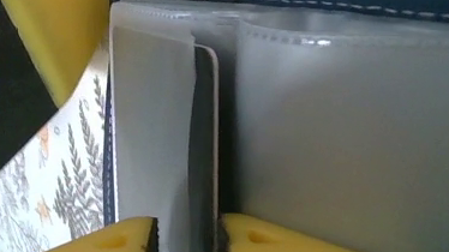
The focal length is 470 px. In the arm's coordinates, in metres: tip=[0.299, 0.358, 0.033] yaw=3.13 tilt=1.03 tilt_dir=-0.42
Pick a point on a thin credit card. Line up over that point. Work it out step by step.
Thin credit card: at (203, 131)
Where the gripper would land: (200, 232)
Error right in the image ~ 0.002 m
Error up in the image ~ 0.021 m
Image right, in the arm's axes = (cos(yaw), sin(yaw)) = (cos(3.13), sin(3.13)) = (-1.000, 0.012)
Image up, in the arm's axes = (-sin(yaw), cos(yaw)) = (-0.012, -1.000)
Move = error right * image right + error up * image up = 0.002 * (-1.000, 0.012) + 0.021 * (-0.012, -1.000) = (-0.002, -0.021) m
New position = tip + move = (0.299, 0.358) + (-0.002, -0.021) = (0.297, 0.337) m
Distance to move = sqrt((-0.002)**2 + (-0.021)**2) = 0.021 m
Lined up before moving (within 0.02 m)? 0.021 >= 0.02, so no
